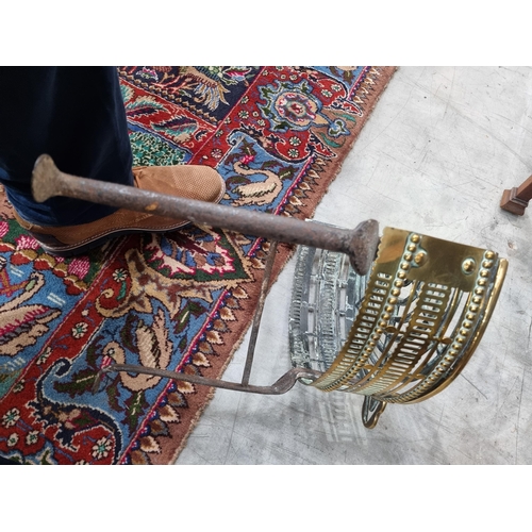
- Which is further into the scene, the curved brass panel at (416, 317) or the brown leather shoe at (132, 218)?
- I'd go with the brown leather shoe.
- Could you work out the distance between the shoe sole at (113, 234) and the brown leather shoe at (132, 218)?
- The distance is about 0.037 m.
